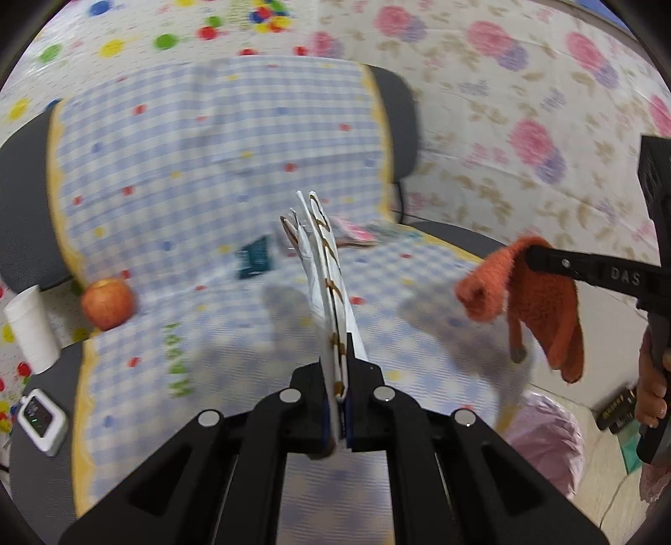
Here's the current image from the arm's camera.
> Where along the depth axis is the spot at (465, 230), counting from the camera? In mm, please. A rough figure will do. Tell me briefly.
The camera is 463 millimeters from the spot at (465, 230).
> Along the viewing direction, how far away is the spot at (507, 105)? In mm, please. A rough figure will do. Tell me briefly.
Close to 381 millimeters.
> Judge whether the spot at (444, 204) lies more than 300 millimeters away from the camera. Answer yes or no.
Yes.
> Between the spot at (134, 328) and the spot at (422, 357), which is at greater depth? Tell me briefly.
The spot at (134, 328) is the more distant one.
> 200 millimeters — is the spot at (224, 330) closer than that to the camera? Answer yes or no.
No.
> Compute the depth of the spot at (111, 266) in camera coordinates. In mm, please. A rough figure will do. Tell me briefly.
About 265 millimeters from the camera.
